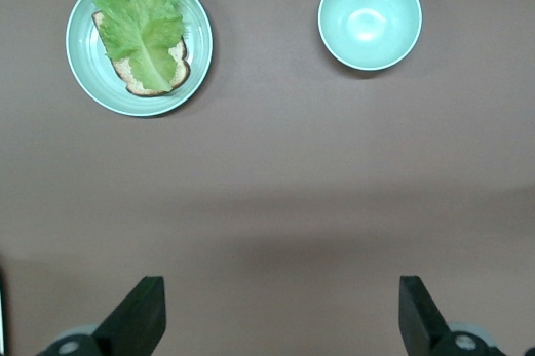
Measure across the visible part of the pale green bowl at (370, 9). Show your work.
Actual size ~ 13.5 cm
Edges: (318, 18), (421, 18)
Apparent size = 421 - 318 = 103 px
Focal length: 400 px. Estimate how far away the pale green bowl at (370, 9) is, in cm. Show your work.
Depth = focal length * actual size / apparent size = 400 * 13.5 / 103 = 52.4 cm
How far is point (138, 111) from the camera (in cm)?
55.2
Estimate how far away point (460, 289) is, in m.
0.59
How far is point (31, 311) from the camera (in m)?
0.58
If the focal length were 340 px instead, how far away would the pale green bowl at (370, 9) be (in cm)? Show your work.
Depth = focal length * actual size / apparent size = 340 * 13.5 / 103 = 44.6 cm
